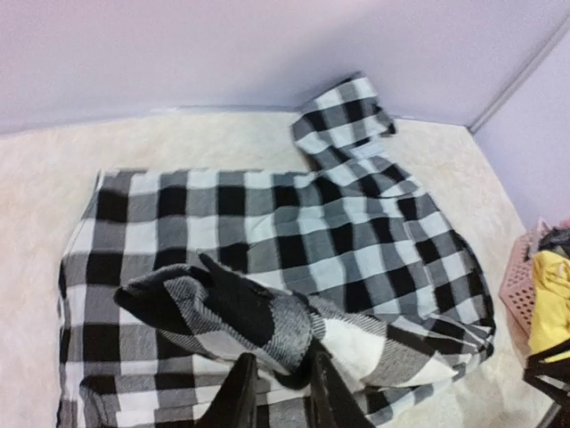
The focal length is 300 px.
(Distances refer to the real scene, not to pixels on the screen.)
distance from pixel (142, 350) to pixel (103, 169) ... 23.3cm
pixel (103, 169)-pixel (142, 350) closer to camera ... pixel (142, 350)
farther of pixel (459, 50) and pixel (26, 257) ... pixel (459, 50)
pixel (108, 364) camera distance ... 23.6cm
